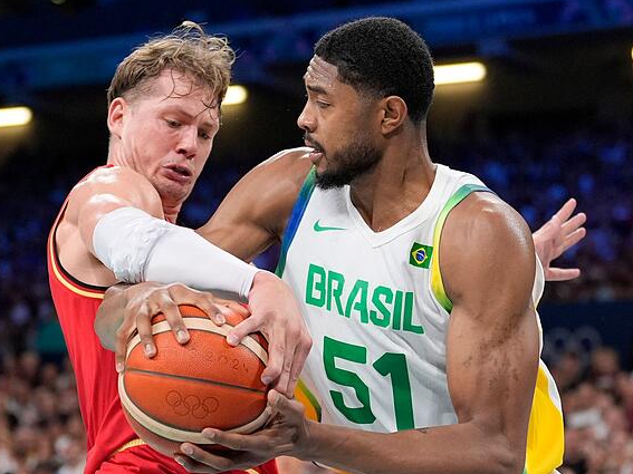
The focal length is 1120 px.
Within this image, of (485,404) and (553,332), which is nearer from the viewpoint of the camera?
(485,404)

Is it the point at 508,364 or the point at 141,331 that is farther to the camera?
the point at 508,364

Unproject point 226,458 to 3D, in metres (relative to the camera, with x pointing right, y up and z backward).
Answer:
(-0.19, -0.47, -2.35)

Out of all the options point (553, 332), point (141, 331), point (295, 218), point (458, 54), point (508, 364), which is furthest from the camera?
point (458, 54)

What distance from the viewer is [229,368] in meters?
2.32

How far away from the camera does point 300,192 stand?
10.8ft

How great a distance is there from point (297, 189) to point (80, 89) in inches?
617

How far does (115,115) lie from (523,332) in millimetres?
1337

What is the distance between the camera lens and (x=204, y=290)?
98.1 inches

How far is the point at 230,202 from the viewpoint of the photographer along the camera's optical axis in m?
3.38

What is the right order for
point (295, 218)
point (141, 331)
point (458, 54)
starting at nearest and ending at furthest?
point (141, 331)
point (295, 218)
point (458, 54)

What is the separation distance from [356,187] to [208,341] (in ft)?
3.06

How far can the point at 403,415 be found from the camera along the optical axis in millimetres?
3088

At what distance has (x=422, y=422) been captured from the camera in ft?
10.1

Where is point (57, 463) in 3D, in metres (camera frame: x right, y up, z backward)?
(-2.13, -1.87, -9.22)

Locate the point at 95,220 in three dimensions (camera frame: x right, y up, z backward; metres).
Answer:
(-0.53, 0.04, -2.66)

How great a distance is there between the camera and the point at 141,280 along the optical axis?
2.51 meters

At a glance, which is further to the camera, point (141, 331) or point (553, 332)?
point (553, 332)

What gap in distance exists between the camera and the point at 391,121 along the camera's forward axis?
3023 mm

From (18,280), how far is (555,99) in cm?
844

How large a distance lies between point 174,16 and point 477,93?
4.87 metres

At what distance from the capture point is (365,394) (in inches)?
122

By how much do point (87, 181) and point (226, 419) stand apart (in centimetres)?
86
